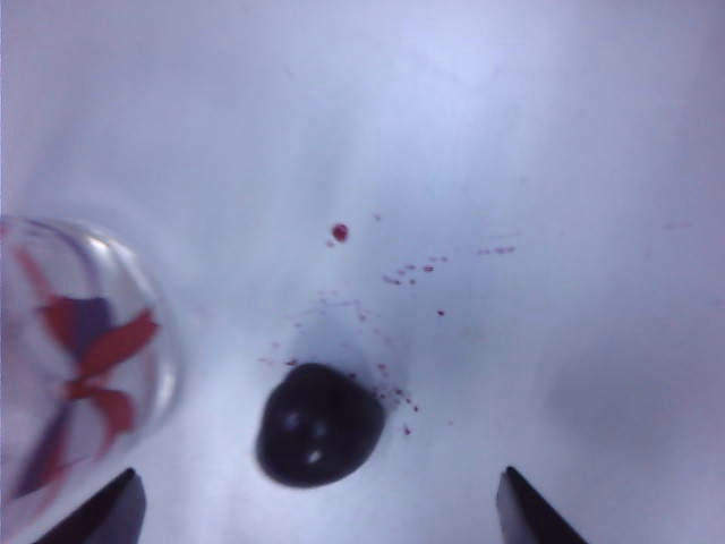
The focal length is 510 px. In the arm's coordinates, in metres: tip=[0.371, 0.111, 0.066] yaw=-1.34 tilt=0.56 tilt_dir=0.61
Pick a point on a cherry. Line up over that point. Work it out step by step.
Cherry: at (318, 425)
Spot straight below the gripper: (343, 442)
Gap right in the image ≈ -0.004 m
Gap up in the image ≈ 0.003 m
Image right, in the arm's axes = (cos(yaw), sin(yaw)) = (cos(-1.34), sin(-1.34)) = (0.229, -0.973)
Image up, in the arm's axes = (-sin(yaw), cos(yaw)) = (0.973, 0.229)
Move = gap right * image right + gap up * image up = -0.004 * (0.229, -0.973) + 0.003 * (0.973, 0.229) = (0.002, 0.005) m
Goal = tip + move = (0.371, 0.111) + (0.002, 0.005) = (0.373, 0.116) m
Distance to move = sqrt(0.002^2 + 0.005^2) = 0.005 m
Lined up already (within 0.02 m)? 0.005 < 0.02, so yes
